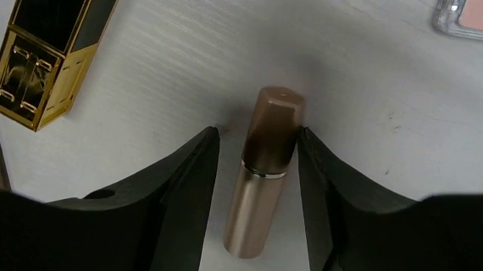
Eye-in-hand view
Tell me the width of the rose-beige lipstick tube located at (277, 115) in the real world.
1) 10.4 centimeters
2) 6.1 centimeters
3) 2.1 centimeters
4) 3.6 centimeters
3
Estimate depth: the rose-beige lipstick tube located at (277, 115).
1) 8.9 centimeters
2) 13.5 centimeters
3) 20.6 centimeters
2
